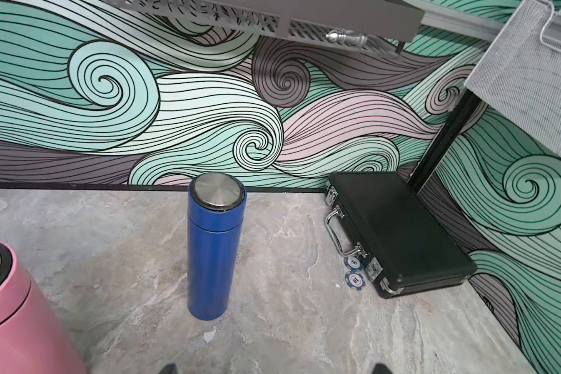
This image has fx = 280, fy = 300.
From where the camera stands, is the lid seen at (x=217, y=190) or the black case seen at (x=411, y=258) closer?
The lid, by the look of it.
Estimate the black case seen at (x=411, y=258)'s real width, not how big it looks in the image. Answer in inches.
12.2 inches wide.
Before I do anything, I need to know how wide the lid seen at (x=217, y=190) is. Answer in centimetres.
Close to 5.7 centimetres.
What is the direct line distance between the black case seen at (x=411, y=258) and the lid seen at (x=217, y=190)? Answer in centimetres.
Estimated: 40.9 centimetres.
